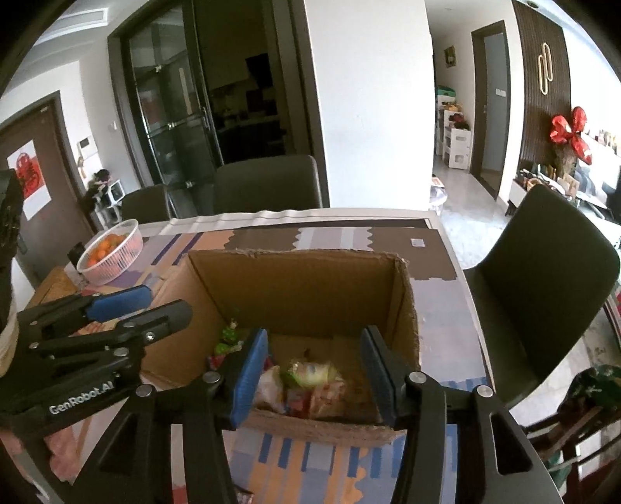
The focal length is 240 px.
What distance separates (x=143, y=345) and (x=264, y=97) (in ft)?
11.59

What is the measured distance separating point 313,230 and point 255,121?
10.399ft

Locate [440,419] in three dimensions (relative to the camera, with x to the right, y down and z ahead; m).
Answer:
(0.037, 0.044, 0.052)

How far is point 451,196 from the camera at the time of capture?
215.7 cm

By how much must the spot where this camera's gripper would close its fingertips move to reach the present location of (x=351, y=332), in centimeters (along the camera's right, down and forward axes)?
(4.6, 4.6, 16.0)

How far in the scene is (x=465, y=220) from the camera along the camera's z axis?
1806 millimetres

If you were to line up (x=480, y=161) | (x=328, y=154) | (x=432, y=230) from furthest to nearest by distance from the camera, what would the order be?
(x=480, y=161) → (x=328, y=154) → (x=432, y=230)

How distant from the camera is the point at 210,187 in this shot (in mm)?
1639

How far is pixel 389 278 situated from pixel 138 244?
692 mm

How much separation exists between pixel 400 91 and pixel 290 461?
4.471ft

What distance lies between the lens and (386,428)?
101mm

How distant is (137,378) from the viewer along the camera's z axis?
0.07 meters

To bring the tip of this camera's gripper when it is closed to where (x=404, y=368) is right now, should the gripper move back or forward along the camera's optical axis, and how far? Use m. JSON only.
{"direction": "back", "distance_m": 0.049}

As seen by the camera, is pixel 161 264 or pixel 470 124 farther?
pixel 470 124

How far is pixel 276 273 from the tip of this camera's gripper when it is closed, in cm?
12.2

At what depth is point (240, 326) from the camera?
12.87 inches

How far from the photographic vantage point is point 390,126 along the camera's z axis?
1.03m

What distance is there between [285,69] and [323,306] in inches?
56.93

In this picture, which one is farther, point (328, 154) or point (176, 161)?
point (176, 161)

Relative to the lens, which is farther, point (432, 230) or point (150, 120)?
point (150, 120)

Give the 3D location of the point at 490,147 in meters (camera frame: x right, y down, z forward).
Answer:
(2.340, -1.594, 2.247)

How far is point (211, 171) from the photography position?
1.53m

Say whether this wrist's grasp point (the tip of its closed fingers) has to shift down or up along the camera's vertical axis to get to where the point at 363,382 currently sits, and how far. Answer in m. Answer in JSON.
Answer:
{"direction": "down", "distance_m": 0.098}

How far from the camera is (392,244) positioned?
46.0cm

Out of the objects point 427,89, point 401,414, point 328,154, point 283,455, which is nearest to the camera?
point 401,414

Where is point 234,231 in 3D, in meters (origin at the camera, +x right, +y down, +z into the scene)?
(-0.200, -0.090, 0.575)

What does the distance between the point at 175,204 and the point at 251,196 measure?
1.47m
